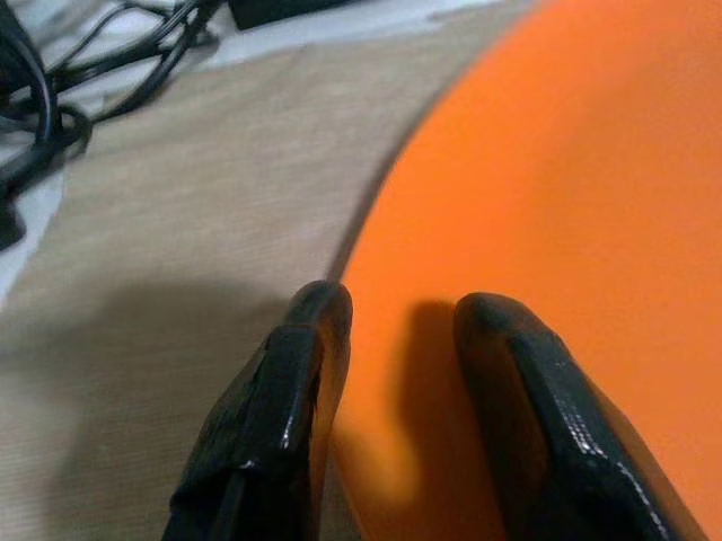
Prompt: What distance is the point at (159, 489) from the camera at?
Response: Around 4.2 in.

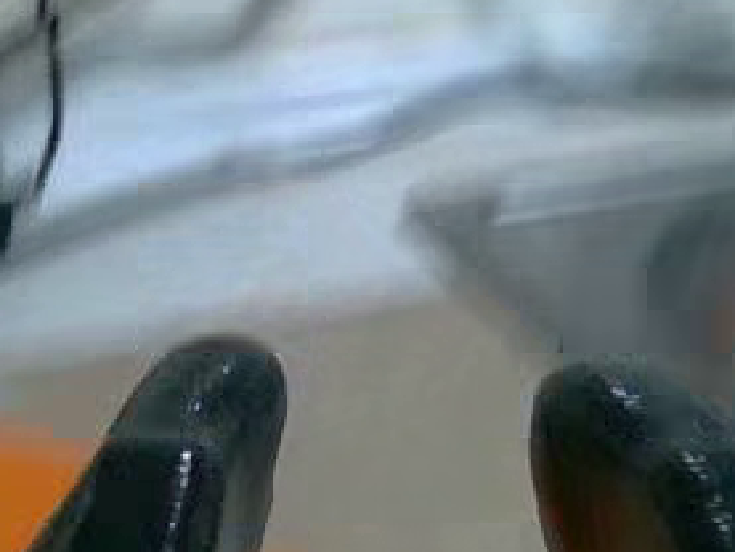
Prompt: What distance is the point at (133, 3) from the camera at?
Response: Around 16.0 in.

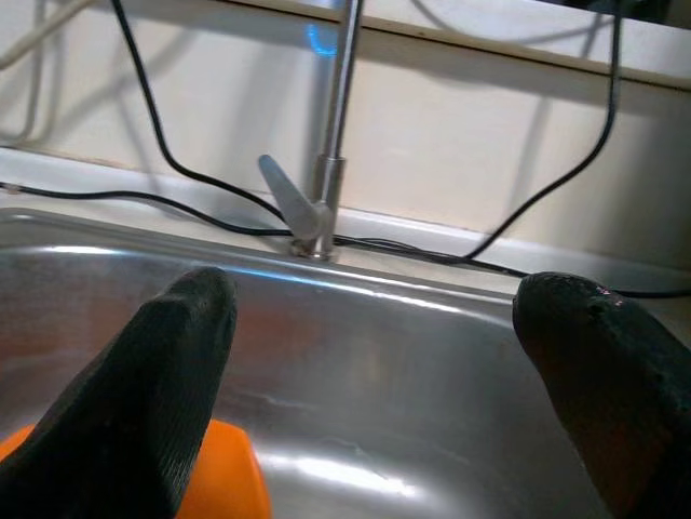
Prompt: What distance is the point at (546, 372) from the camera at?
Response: Around 3.5 in.

